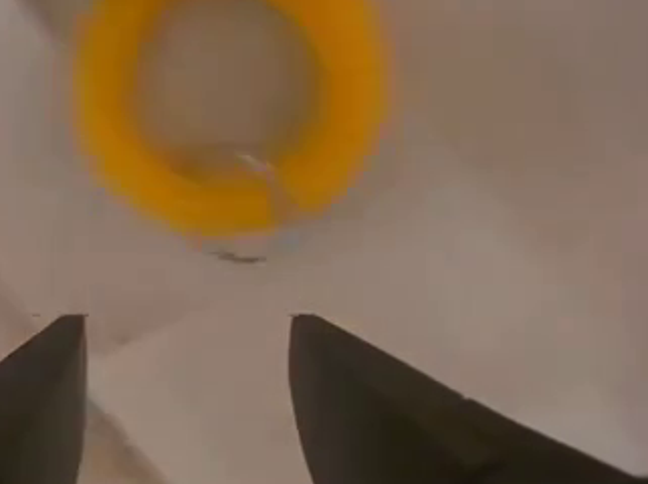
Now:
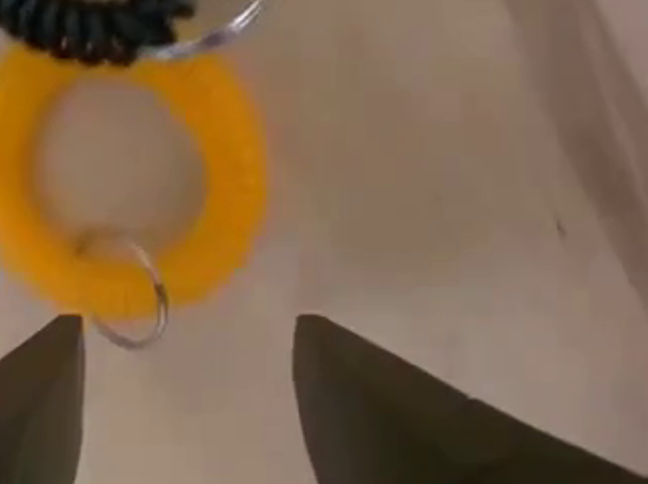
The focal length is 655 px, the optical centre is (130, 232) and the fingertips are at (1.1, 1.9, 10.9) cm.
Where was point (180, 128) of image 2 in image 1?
[296, 32]
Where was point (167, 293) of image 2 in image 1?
[285, 199]
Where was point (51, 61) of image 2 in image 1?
out of view
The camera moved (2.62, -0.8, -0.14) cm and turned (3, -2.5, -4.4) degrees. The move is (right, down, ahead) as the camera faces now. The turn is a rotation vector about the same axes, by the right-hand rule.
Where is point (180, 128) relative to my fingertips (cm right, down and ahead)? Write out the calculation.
Match in image 1: (296, 32)
Lens distortion: small
With the camera's turn undone = (296, 32) rotated by (-3, 2.5, 4.4) degrees = (338, 81)
Disparity in x = 338 - 180 = 158 px
Pixels from centre = 338 - 130 = 208 px
Depth = (focal length * move right - pixels from centre * move ahead) / disparity = (655 * 2.62 - 208 * (-0.14)) / 158 = (1716.1 - (-29.12)) / 158 = 1745.22 / 158 = 11.0 cm
Right of the camera = (x - centre x) * depth / focal length = (180 - 130) * 11.0 / 655 = 0.8 cm
Down from the camera = (y - centre y) * depth / focal length = (128 - 232) * 11.0 / 655 = -1.7 cm
From the fingertips = (right, down, depth) - fingertips = (0.8, -1.7, 11.0) - (1.1, 1.9, 10.9) = (-0.3, -3.6, 0.1) cm
Would closing now pinch that exact spot? no
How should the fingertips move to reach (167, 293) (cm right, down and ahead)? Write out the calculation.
Match in image 1: (285, 199)
Lens distortion: small
With the camera's turn undone = (285, 199) rotated by (-3, 2.5, 4.4) degrees = (316, 246)
Disparity in x = 316 - 167 = 149 px
Pixels from centre = 316 - 130 = 186 px
Depth = (focal length * move right - pixels from centre * move ahead) / disparity = (655 * 2.62 - 186 * (-0.14)) / 149 = (1716.1 - (-26.04)) / 149 = 1742.14 / 149 = 11.7 cm
Right of the camera = (x - centre x) * depth / focal length = (167 - 130) * 11.7 / 655 = 0.7 cm
Down from the camera = (y - centre y) * depth / focal length = (293 - 232) * 11.7 / 655 = 1.1 cm
From the fingertips = (right, down, depth) - fingertips = (0.7, 1.1, 11.7) - (1.1, 1.9, 10.9) = (-0.4, -0.8, 0.8) cm
Would closing now pinch that exact spot? maybe
